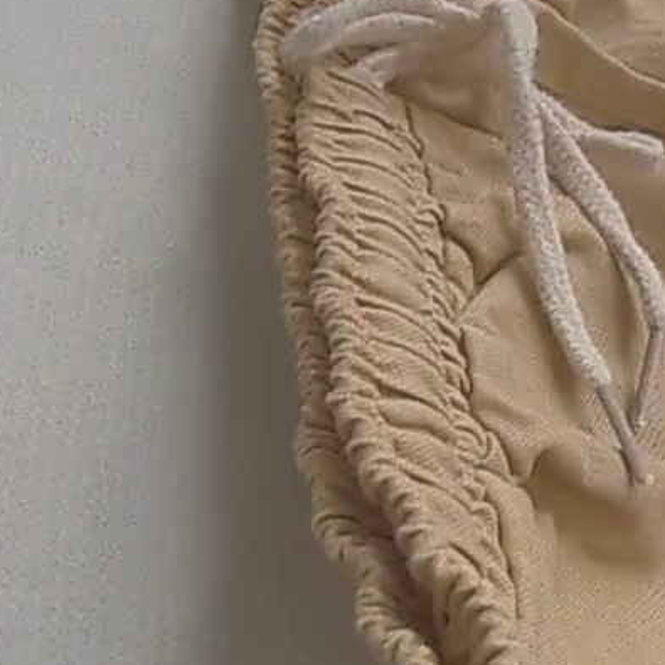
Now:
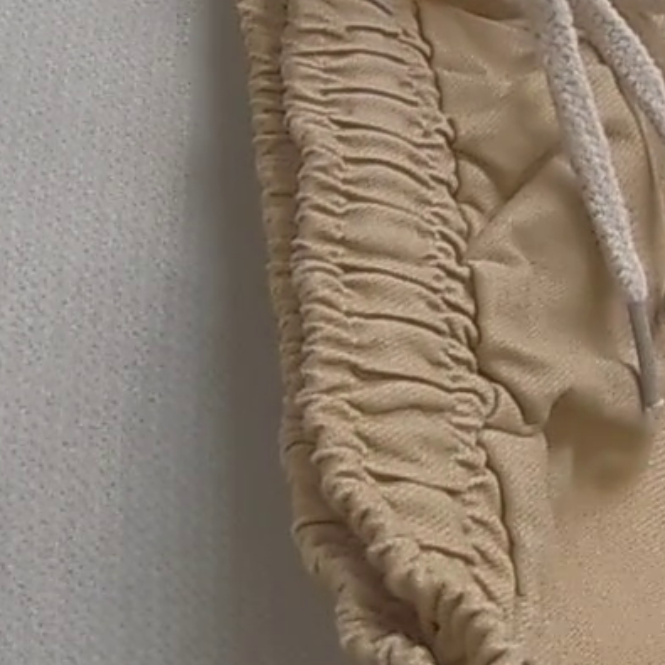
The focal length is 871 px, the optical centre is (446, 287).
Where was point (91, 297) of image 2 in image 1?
out of view
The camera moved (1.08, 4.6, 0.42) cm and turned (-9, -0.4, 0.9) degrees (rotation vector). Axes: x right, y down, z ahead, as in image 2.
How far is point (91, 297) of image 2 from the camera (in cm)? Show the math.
In image 1: out of view, so can't triangulate
Depth by eye ≈ 13.1 cm
